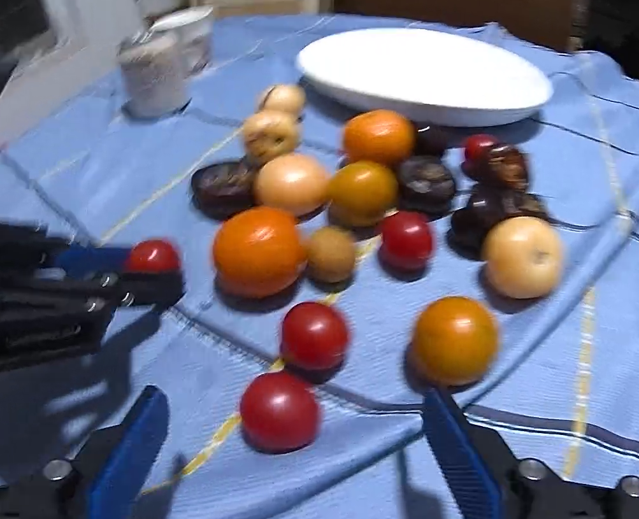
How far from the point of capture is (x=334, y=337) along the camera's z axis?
0.16m

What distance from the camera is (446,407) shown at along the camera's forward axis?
0.10 m

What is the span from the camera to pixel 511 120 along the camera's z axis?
28.7 centimetres

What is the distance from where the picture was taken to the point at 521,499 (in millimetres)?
64

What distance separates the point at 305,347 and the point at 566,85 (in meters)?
0.48

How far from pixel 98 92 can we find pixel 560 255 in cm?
56.8

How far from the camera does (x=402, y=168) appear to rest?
0.24 metres

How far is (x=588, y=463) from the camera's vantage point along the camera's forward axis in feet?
0.40

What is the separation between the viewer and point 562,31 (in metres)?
0.94

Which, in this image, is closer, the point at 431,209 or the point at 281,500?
the point at 281,500

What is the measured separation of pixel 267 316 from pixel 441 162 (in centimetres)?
14.7

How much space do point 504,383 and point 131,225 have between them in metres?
0.24

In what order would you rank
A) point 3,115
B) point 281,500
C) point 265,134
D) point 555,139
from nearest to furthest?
point 281,500 → point 265,134 → point 555,139 → point 3,115

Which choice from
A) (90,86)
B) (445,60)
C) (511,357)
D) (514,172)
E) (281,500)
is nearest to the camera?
(281,500)

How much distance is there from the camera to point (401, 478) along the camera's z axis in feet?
0.43

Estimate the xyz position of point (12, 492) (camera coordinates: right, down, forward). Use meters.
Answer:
(-0.067, 0.050, 0.054)

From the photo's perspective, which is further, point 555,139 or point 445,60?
point 445,60

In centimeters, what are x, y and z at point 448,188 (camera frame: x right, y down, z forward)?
(7.9, -4.4, 22.8)

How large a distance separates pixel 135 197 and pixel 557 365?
0.962 ft

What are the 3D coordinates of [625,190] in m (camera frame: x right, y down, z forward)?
(0.239, -0.059, 0.234)

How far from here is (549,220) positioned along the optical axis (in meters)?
0.21

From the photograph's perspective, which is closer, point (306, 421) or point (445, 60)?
point (306, 421)

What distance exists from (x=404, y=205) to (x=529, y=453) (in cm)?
16.1
